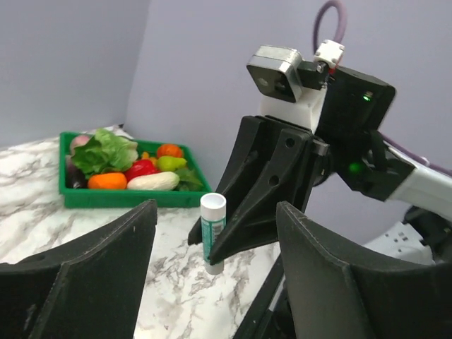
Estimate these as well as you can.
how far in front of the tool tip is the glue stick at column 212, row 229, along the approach About 2.1 cm.
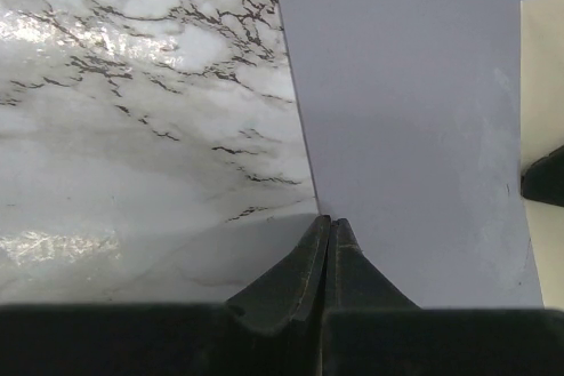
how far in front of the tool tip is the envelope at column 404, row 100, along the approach About 4.0 cm.
